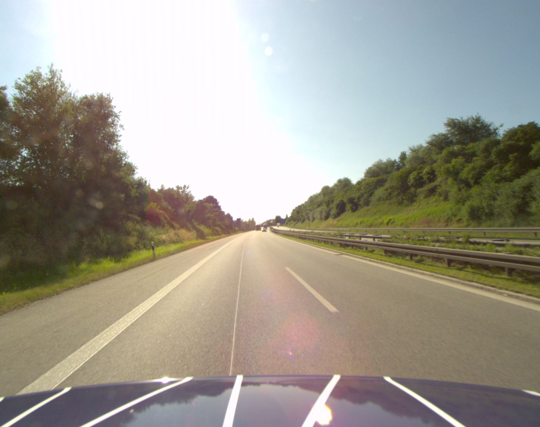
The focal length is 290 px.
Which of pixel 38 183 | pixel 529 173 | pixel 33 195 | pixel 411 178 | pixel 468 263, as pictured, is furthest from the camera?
pixel 411 178

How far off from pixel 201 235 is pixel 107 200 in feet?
79.9

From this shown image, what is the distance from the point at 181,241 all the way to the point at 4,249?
24.9 meters

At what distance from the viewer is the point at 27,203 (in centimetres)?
1680

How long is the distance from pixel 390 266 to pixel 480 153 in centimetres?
3376

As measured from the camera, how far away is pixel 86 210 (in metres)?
19.3

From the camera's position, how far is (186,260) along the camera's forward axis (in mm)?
15159

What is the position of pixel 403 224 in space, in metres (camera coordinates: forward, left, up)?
(46.40, -19.92, -1.87)

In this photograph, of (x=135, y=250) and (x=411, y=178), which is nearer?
(x=135, y=250)

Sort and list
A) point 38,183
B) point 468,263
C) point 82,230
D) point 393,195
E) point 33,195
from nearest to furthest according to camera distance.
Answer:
point 468,263 → point 82,230 → point 33,195 → point 38,183 → point 393,195

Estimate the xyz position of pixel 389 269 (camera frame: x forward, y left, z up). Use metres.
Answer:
(11.19, -4.38, -2.14)

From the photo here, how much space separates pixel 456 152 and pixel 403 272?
42098 millimetres

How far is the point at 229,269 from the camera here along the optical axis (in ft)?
38.2

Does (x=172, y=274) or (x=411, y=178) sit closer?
(x=172, y=274)

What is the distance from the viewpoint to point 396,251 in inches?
452

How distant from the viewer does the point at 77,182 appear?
25.6 m

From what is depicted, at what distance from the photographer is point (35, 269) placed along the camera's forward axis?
10.5 metres

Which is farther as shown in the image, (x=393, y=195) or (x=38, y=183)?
(x=393, y=195)

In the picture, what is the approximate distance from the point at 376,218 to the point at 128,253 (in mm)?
51569

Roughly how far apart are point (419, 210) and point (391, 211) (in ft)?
35.9

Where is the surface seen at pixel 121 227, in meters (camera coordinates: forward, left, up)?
(22.50, 12.40, -1.22)

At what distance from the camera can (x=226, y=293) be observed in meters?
7.26

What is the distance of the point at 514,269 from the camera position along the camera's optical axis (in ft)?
21.9
